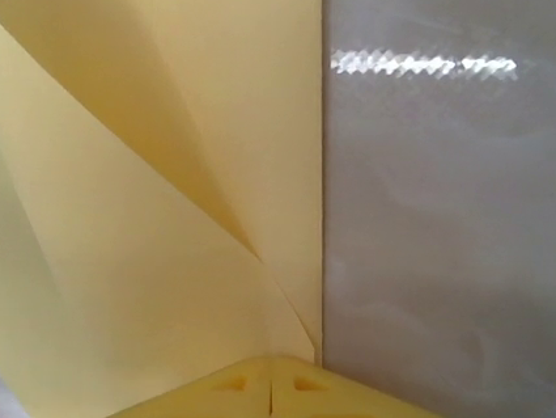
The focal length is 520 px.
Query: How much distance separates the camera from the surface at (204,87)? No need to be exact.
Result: 3 inches.
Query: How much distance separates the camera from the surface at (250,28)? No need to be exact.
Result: 3 inches.
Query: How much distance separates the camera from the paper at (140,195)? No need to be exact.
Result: 3 inches.
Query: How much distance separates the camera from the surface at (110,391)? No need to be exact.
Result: 4 inches.
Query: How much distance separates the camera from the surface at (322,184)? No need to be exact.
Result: 3 inches.
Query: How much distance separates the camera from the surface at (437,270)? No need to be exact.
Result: 3 inches.
